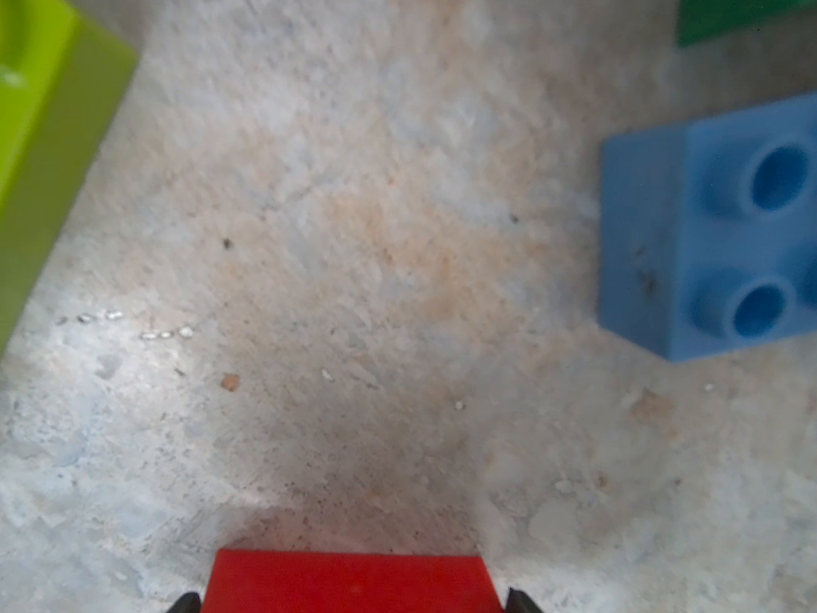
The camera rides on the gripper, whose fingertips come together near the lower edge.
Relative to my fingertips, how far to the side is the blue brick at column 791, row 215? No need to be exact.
Right by 6 cm.
